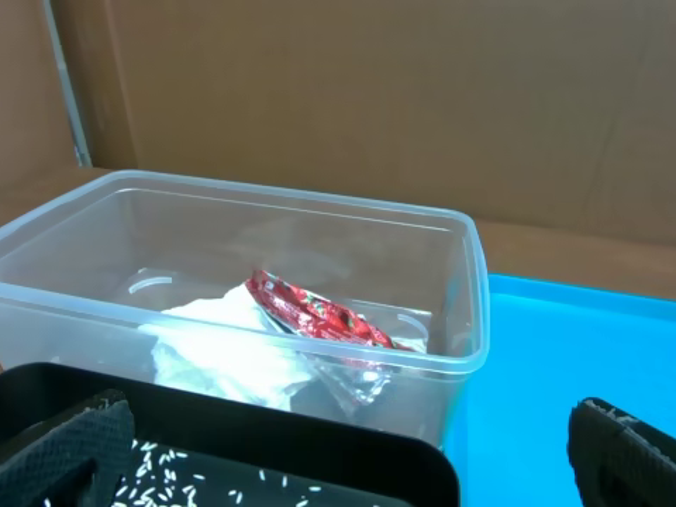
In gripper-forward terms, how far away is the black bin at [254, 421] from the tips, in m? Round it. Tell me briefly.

Estimated 0.11 meters.

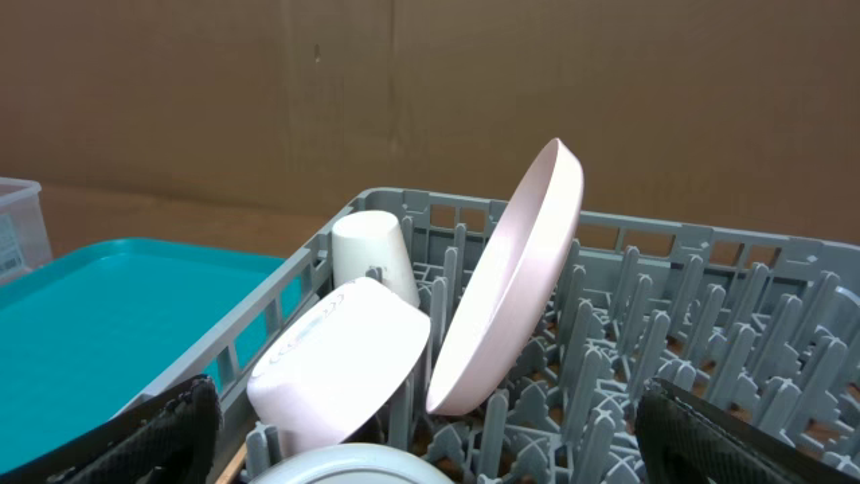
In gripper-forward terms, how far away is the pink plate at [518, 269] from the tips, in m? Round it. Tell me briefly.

Estimated 0.09 meters.

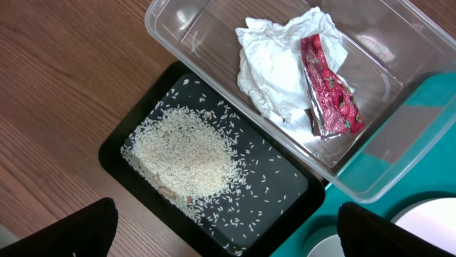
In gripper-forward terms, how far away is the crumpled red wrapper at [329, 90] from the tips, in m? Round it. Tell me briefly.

Estimated 0.21 meters.

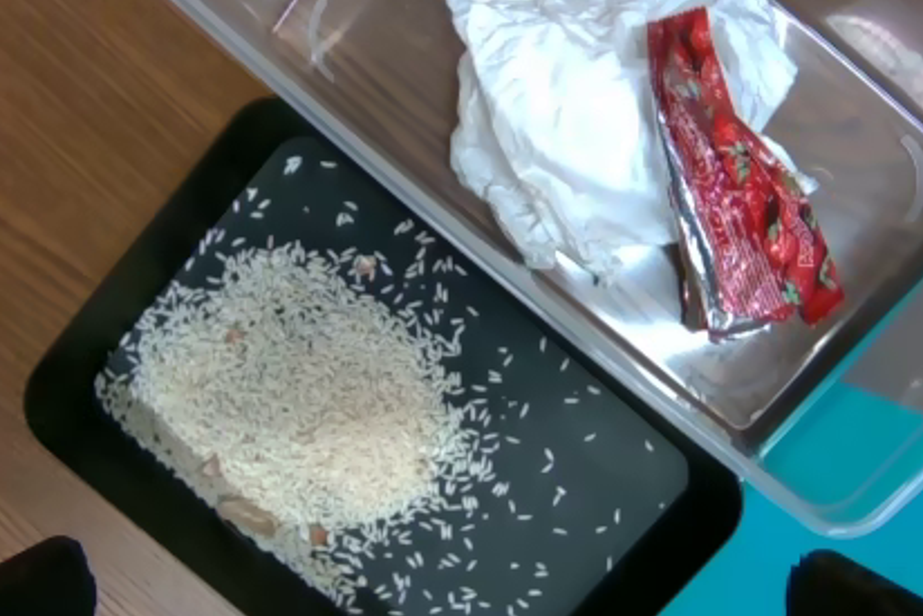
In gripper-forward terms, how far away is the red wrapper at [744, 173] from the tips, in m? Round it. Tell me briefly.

Estimated 0.21 meters.

